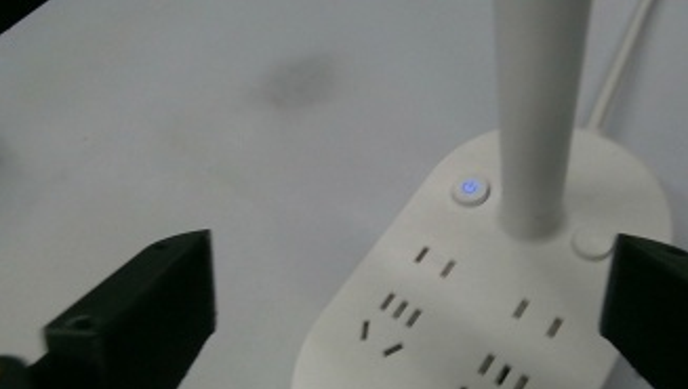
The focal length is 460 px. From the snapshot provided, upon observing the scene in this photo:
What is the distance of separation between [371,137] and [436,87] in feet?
0.166

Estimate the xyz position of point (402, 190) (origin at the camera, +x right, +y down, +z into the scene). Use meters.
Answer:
(0.031, -0.002, 0.241)

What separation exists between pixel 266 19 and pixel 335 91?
12.2 centimetres

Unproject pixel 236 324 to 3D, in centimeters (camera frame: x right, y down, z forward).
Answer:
(-5.4, 6.6, 22.8)

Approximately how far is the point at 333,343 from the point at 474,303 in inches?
2.20

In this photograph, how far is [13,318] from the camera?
0.283 meters

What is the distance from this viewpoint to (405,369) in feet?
0.526

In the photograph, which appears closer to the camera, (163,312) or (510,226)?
(163,312)

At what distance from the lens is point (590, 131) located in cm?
21.2

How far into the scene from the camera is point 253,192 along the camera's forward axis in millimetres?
276

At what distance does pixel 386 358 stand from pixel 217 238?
0.138 meters

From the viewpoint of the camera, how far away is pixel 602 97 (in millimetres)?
223

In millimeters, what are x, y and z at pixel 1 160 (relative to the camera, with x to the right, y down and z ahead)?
(-285, -28, 391)

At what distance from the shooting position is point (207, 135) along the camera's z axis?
1.055 ft

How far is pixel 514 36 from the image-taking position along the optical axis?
10.7 cm

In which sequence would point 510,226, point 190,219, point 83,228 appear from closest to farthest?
point 510,226, point 190,219, point 83,228

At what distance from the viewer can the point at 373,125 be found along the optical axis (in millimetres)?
275

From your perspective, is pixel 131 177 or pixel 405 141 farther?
pixel 131 177

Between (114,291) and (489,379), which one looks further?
(489,379)

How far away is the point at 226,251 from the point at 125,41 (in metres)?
0.289

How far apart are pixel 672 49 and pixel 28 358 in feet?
1.292

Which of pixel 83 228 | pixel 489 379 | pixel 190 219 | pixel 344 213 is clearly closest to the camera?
pixel 489 379

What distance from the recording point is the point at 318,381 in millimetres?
168
